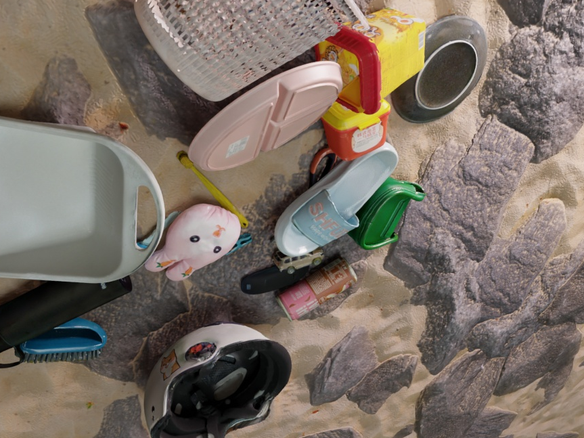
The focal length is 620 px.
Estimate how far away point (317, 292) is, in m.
1.120
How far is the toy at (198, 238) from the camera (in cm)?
97.4
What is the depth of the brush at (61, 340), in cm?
98.1
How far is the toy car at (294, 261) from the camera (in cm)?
108.8
